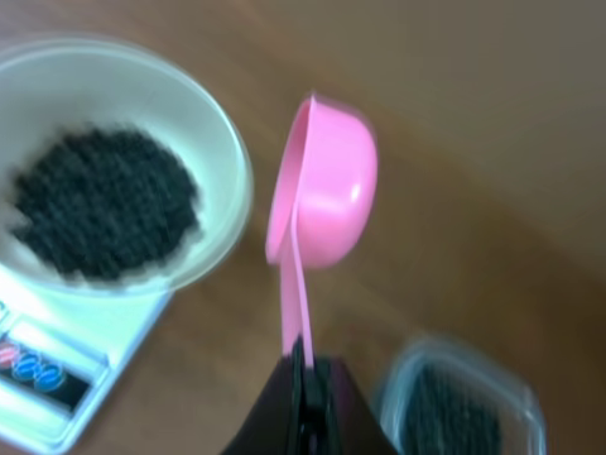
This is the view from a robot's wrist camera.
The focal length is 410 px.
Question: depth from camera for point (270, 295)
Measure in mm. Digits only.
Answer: 367

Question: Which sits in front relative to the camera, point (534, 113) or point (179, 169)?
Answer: point (179, 169)

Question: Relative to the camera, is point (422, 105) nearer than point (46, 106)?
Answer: no

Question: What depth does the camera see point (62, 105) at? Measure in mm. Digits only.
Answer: 284

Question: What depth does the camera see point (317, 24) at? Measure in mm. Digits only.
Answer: 473

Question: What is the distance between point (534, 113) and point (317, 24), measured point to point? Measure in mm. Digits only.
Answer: 264

